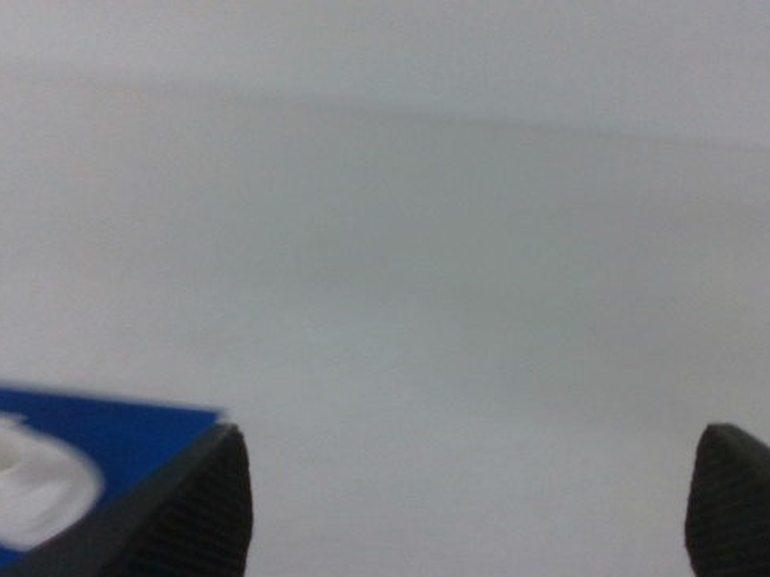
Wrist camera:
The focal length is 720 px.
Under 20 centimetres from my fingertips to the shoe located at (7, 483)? No.
